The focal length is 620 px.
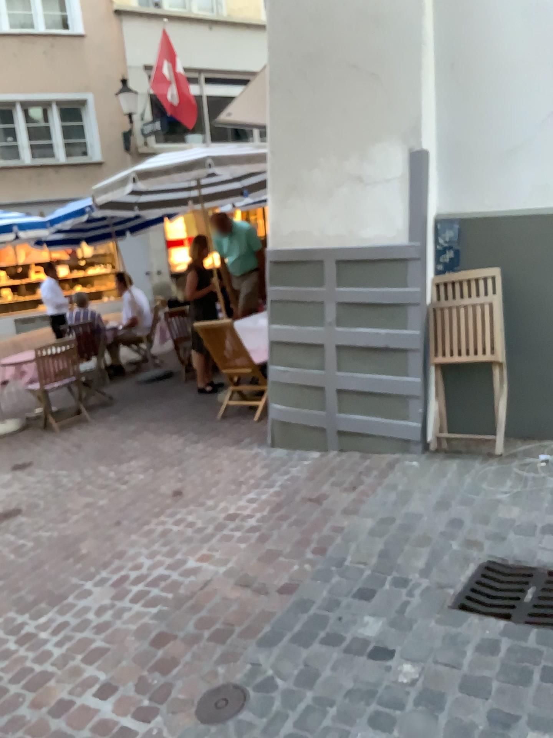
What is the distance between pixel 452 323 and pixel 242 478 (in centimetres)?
161

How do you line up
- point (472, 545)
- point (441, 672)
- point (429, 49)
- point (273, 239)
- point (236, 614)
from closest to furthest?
1. point (441, 672)
2. point (236, 614)
3. point (472, 545)
4. point (429, 49)
5. point (273, 239)

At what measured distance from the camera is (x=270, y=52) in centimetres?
388

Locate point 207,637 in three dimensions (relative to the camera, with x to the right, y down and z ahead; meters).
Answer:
(-0.26, 1.06, 2.38)

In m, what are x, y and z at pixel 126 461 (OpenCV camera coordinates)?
(-1.14, 0.77, 4.76)

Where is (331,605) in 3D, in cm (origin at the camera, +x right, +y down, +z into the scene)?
(22, 95, 241)

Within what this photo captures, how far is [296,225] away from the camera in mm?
4004

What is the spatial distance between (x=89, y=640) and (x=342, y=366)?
7.15 feet

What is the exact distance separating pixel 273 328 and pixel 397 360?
36.6 inches

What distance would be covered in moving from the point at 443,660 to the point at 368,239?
7.95 feet

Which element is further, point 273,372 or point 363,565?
point 273,372

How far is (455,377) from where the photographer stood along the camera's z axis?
12.6ft

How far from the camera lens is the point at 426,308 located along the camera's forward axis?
11.9 feet

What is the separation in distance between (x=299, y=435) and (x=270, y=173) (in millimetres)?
1771

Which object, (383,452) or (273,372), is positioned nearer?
(383,452)

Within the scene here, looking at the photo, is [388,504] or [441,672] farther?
[388,504]

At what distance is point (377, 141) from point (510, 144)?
73cm

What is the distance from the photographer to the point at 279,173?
403 centimetres

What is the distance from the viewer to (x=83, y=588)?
9.78 ft

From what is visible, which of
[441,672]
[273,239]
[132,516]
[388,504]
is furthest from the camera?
[273,239]

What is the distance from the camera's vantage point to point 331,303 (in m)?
3.94

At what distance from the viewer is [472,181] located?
3496mm

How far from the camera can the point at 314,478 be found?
3.66 m
